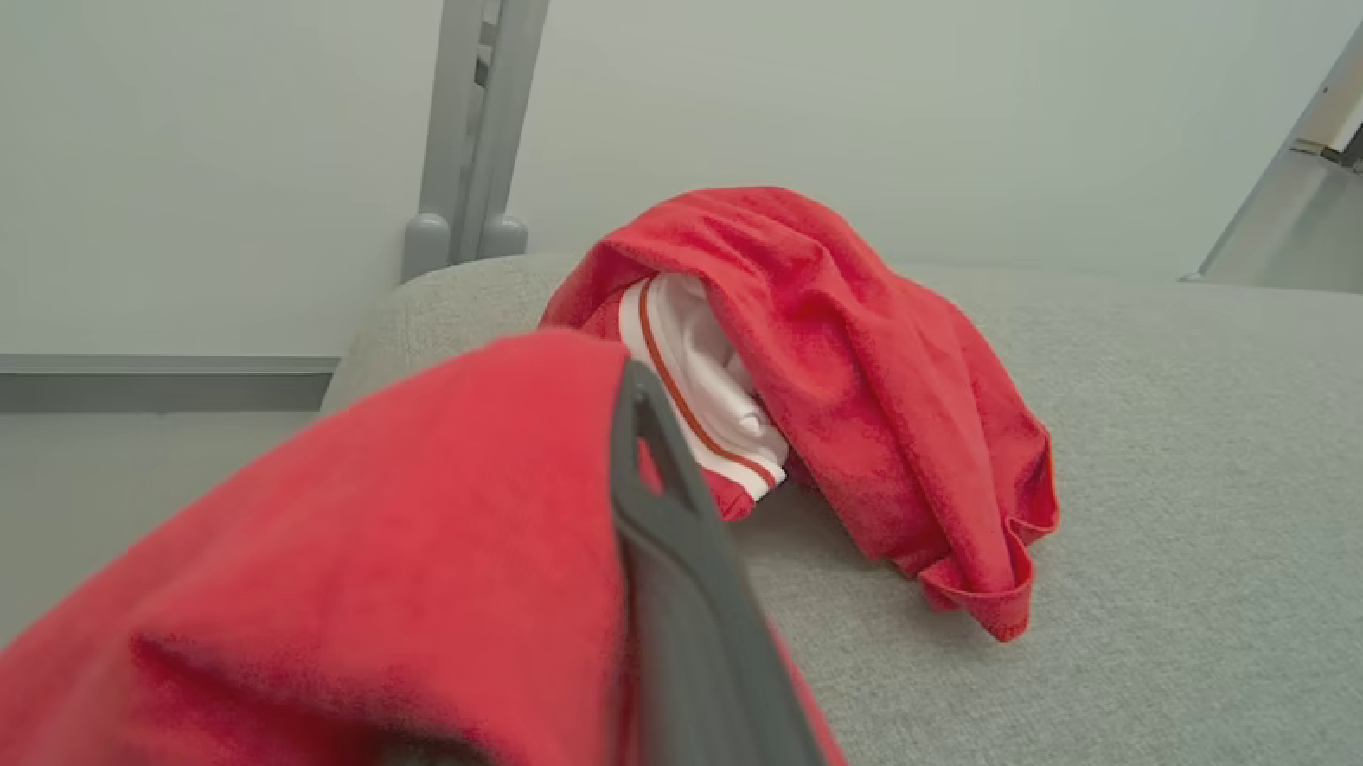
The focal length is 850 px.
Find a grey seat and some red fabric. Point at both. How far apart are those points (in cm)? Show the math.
Grey seat: at (1320, 718), depth ~ 29.3 cm
Red fabric: at (905, 421), depth ~ 29.3 cm
Difference across the image ~ 18.7 cm
Depth difference = 29.3 - 29.3 = 0.0 cm
Total distance = sqrt(difference across the image**2 + depth difference**2) = sqrt(18.7**2 + 0.0**2) = 18.7 cm
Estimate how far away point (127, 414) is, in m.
0.83
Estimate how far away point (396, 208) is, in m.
0.77
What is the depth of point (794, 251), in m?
0.32
